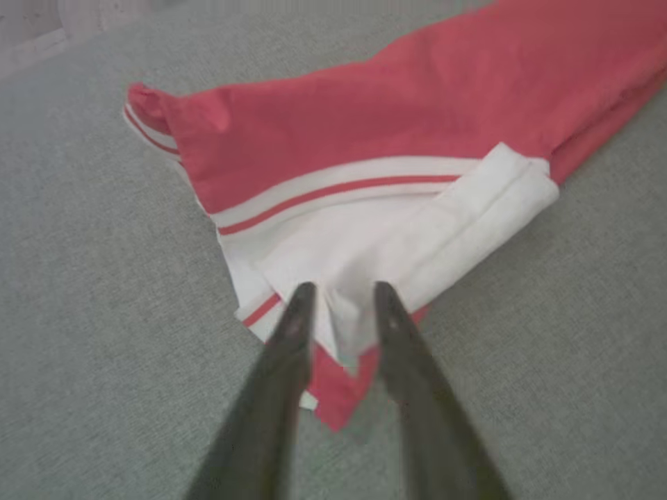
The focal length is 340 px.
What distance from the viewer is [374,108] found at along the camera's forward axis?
16.0 cm

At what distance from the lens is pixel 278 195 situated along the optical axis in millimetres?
152

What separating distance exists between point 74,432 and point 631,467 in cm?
24.2

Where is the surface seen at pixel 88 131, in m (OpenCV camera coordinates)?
(-0.149, -0.072, 0.209)

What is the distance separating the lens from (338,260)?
146mm

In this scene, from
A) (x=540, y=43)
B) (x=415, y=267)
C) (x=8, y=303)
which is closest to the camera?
(x=415, y=267)

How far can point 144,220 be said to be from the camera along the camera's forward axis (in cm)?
17.8

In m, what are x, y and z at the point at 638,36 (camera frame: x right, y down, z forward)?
(0.194, -0.137, 0.206)

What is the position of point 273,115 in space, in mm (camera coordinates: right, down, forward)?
(-24, -54, 139)

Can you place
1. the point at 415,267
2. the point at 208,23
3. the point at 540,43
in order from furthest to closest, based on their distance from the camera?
the point at 208,23, the point at 540,43, the point at 415,267

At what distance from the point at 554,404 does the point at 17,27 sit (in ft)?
4.33

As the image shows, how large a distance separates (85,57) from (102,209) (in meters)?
0.15

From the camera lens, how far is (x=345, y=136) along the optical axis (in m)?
0.16

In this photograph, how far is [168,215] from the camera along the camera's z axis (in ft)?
0.59

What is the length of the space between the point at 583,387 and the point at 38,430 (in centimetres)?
24.2

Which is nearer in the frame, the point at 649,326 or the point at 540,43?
the point at 649,326

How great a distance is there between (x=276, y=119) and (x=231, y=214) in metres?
0.04

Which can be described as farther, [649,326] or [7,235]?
[7,235]

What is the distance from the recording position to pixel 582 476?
13.4 cm

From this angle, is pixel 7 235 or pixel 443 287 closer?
pixel 443 287

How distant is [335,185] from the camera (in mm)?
160

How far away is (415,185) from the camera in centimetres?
16.2

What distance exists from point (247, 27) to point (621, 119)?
250 millimetres
